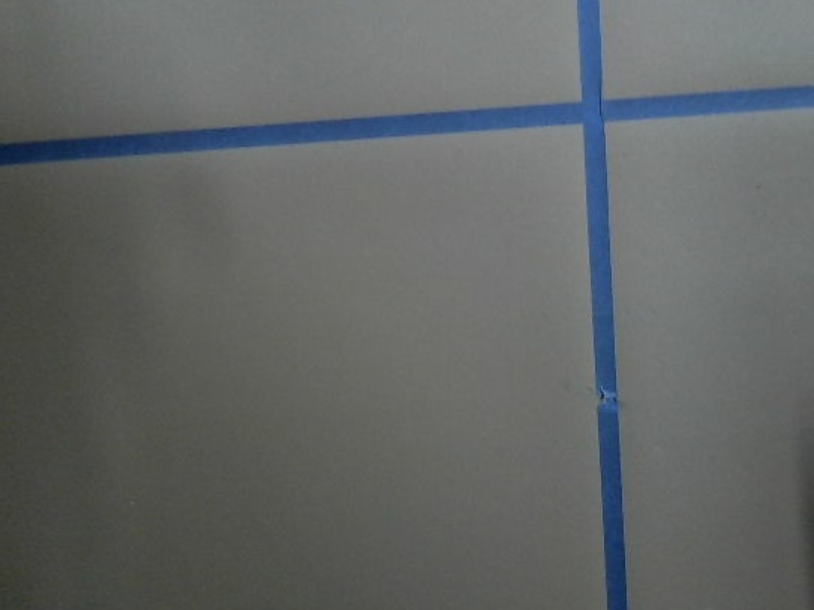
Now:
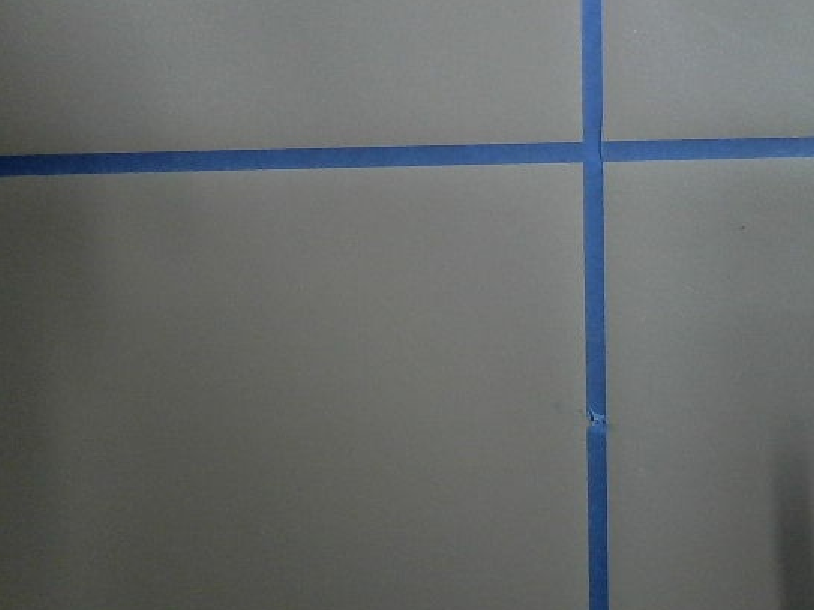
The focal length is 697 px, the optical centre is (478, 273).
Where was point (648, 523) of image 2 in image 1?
[666, 504]
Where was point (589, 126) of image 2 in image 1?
[588, 84]
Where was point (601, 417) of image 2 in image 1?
[612, 395]
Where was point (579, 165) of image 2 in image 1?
[579, 127]
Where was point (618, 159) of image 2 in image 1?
[620, 119]
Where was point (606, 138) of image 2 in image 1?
[607, 96]
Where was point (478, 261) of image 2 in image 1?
[475, 235]
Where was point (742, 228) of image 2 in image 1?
[758, 187]
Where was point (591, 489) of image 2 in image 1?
[604, 470]
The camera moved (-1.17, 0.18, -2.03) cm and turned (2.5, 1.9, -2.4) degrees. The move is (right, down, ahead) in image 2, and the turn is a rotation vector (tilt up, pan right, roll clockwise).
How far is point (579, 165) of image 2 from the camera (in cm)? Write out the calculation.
Match in image 1: (579, 127)
Lens distortion: small
With the camera's turn undone = (579, 127) rotated by (-2.5, -1.9, 2.4) degrees = (560, 163)
Parallax in x = 560 − 579 = -19 px
Pixels from centre = 560 − 478 = 82 px
Depth = (focal length × move right − pixels from centre × move ahead) ÷ parallax = (697 × (-1.17) − 82 × (-2.03)) ÷ (-19) = (-815.49 − (-166.46)) ÷ (-19) = -649.03 ÷ (-19) = 34.2 cm
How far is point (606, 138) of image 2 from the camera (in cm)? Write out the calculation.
Match in image 1: (607, 96)
Lens distortion: small
With the camera's turn undone = (607, 96) rotated by (-2.5, -1.9, 2.4) degrees = (589, 134)
Parallax in x = 589 − 606 = -17 px
Pixels from centre = 589 − 478 = 111 px
Depth = (focal length × move right − pixels from centre × move ahead) ÷ parallax = (697 × (-1.17) − 111 × (-2.03)) ÷ (-17) = (-815.49 − (-225.33)) ÷ (-17) = -590.16 ÷ (-17) = 34.7 cm
